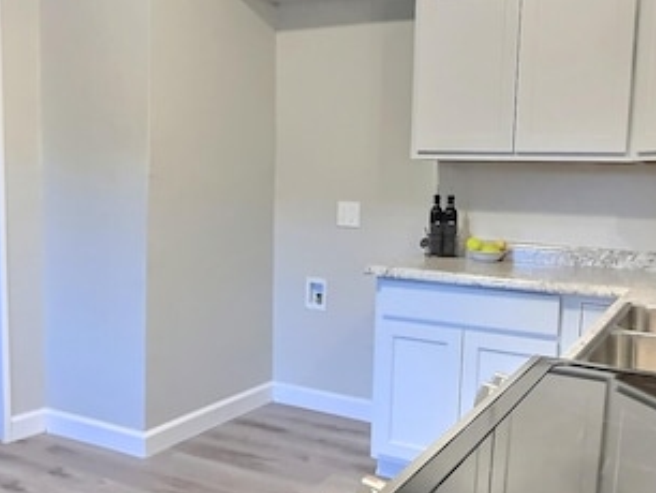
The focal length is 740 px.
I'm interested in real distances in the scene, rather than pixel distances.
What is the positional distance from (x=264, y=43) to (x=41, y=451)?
2.16 m

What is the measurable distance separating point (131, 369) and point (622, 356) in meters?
2.12

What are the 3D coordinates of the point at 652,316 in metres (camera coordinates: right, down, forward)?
(0.96, 0.21, 2.10)

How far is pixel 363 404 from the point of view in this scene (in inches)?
146

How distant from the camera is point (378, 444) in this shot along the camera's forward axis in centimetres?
298

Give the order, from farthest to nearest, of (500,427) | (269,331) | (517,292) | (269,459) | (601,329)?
(269,331)
(269,459)
(517,292)
(601,329)
(500,427)

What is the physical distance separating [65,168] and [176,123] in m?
0.55

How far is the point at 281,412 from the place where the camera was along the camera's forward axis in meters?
3.78

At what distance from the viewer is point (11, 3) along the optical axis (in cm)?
322

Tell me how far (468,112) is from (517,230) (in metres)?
0.61

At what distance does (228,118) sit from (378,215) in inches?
33.2

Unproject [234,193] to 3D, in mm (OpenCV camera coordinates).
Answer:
(-443, -250, 3591)

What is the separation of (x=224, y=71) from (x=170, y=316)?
3.76 feet

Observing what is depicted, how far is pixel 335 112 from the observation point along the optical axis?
3.65 metres

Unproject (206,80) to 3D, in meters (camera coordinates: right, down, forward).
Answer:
(-0.53, -0.74, 3.35)

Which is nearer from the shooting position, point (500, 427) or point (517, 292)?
point (500, 427)

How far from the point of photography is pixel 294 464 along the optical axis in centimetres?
314

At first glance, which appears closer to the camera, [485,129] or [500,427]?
[500,427]

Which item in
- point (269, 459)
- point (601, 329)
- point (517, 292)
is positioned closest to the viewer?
point (601, 329)

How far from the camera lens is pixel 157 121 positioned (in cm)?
311

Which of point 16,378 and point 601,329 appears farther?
point 16,378

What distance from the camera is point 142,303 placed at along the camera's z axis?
10.3ft

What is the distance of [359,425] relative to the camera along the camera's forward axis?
3.63 meters
